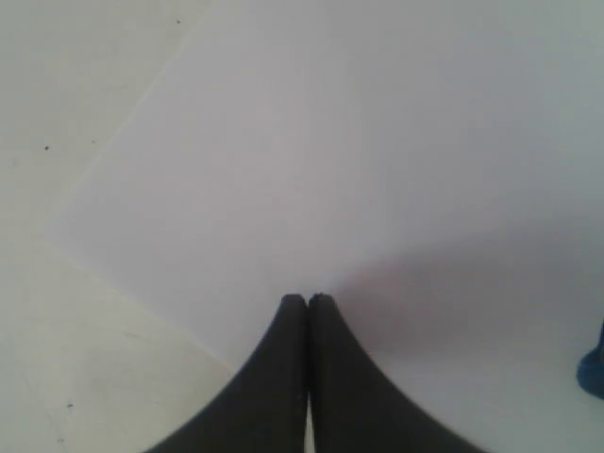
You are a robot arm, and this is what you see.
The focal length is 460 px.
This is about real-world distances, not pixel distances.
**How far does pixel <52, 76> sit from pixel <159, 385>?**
Roughly 94 mm.

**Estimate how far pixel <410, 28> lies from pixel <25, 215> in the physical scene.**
Roughly 125 mm.

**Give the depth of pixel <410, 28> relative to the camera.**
Roughly 142 mm.

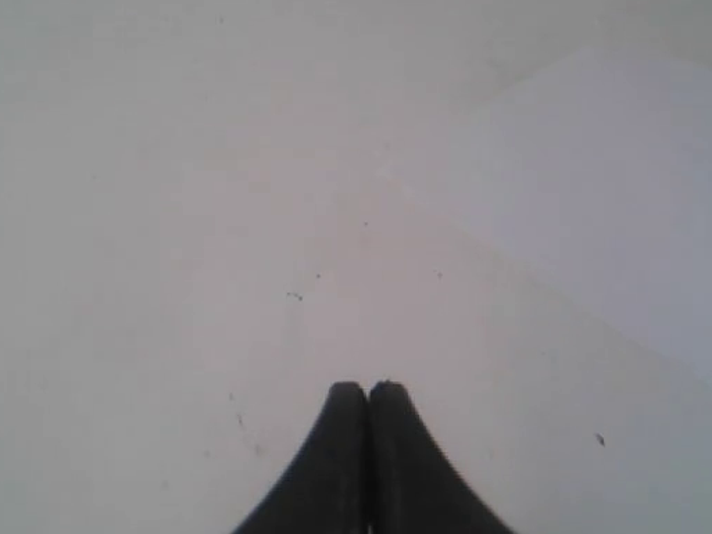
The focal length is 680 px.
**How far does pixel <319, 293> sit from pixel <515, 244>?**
Roughly 100 mm.

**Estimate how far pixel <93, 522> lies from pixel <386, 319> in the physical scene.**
Roughly 141 mm.

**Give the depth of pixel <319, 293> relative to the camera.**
Roughly 325 mm.

